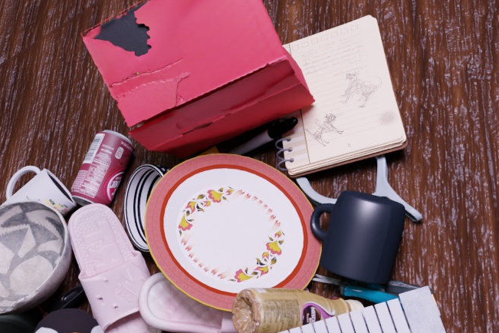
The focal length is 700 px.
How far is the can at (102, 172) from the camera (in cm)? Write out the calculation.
Edges: (116, 132), (83, 206)
Real size across the view: about 12.3 cm
Size in the image = sqrt((116 - 83)^2 + (206 - 132)^2) = 81 px
Distance from the camera = focal length * real size / size in the image = 700 * 12.3 / 81 = 106.3 cm
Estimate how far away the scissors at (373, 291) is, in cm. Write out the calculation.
Edges: (312, 279), (419, 288)
Real size across the view: about 13.0 cm
Size in the image = sqrt((419 - 312)^2 + (288 - 279)^2) = 107 px
Distance from the camera = focal length * real size / size in the image = 700 * 13.0 / 107 = 85.0 cm
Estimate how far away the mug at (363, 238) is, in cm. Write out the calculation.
Edges: (310, 228), (404, 228)
Real size across the view: about 11.4 cm
Size in the image = 404 - 310 = 94 px
Distance from the camera = focal length * real size / size in the image = 700 * 11.4 / 94 = 84.9 cm
